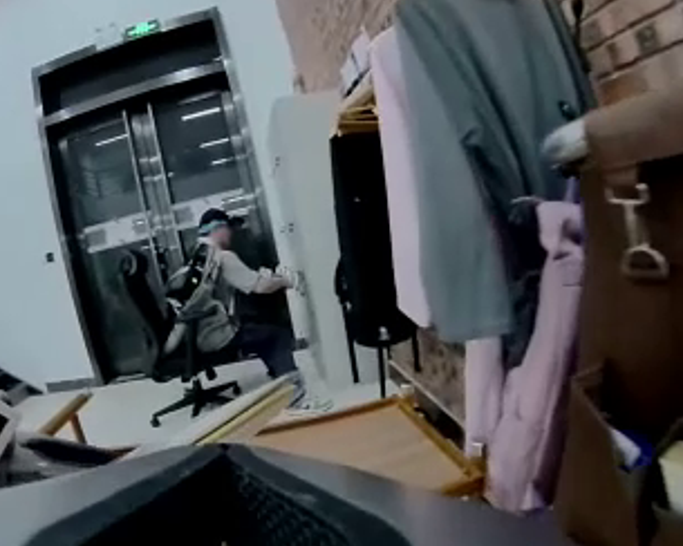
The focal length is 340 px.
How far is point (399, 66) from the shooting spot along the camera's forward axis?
0.51m

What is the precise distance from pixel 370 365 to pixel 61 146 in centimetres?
335.4

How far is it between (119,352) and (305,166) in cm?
248.3

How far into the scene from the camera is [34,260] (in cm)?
223.6

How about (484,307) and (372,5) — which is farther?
(372,5)

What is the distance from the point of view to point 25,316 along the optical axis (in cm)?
224.1

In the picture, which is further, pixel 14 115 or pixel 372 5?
pixel 14 115

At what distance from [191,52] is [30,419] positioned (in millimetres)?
3694

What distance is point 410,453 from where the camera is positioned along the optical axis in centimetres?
53.8

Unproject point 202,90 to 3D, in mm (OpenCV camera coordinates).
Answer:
(-1217, -1759, 2782)

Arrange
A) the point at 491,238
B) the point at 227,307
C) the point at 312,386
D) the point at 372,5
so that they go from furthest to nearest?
the point at 312,386 > the point at 227,307 > the point at 372,5 > the point at 491,238

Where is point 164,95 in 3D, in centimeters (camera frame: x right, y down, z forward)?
(-154.8, -170.3, 263.1)

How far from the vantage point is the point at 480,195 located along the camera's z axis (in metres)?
0.45

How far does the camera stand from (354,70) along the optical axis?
5.630 feet

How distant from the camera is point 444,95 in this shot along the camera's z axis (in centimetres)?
47.0

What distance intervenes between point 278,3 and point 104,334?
356.9 cm

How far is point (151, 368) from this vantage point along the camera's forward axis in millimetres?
1757

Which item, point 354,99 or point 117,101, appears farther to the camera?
point 117,101

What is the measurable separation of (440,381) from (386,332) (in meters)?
0.47

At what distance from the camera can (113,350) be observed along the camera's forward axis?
2.70 m

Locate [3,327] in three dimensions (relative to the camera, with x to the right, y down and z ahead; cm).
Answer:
(-315.8, 55.5, 215.1)

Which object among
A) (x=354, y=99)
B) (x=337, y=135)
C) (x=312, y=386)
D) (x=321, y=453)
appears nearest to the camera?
(x=321, y=453)

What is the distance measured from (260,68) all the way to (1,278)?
3207 millimetres
